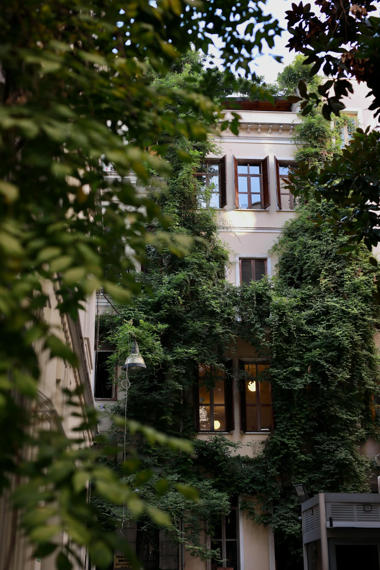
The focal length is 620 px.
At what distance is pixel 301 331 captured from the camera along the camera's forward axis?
19875mm

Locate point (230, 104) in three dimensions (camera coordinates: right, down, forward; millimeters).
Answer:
(239, -1058, 3617)

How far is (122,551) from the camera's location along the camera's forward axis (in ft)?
5.78

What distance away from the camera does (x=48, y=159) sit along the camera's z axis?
201 centimetres

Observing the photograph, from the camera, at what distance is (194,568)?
59.7 feet

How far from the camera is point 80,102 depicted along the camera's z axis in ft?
8.57

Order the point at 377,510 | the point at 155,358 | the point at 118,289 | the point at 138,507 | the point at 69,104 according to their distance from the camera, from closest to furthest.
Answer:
the point at 138,507
the point at 118,289
the point at 69,104
the point at 377,510
the point at 155,358

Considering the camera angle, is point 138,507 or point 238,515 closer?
point 138,507

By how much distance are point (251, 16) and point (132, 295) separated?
16.3m

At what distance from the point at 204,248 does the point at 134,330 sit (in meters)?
3.97

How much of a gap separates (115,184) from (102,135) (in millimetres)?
336

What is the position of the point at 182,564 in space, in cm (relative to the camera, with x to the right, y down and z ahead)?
(-21, 816, 1803)

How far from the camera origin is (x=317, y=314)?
1977 centimetres

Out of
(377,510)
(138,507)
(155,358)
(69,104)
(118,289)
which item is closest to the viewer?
(138,507)

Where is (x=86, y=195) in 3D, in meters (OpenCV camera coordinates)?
(-0.40, -0.34, 2.37)

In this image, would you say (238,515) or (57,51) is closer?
(57,51)

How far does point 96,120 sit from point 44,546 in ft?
5.23

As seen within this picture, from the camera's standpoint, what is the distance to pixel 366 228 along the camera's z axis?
6.38 metres

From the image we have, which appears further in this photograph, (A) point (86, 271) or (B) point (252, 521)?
(B) point (252, 521)

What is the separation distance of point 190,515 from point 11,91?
52.8 feet

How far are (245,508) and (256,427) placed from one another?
2627 mm

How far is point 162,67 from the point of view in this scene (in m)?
2.78

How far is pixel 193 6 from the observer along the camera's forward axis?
264cm
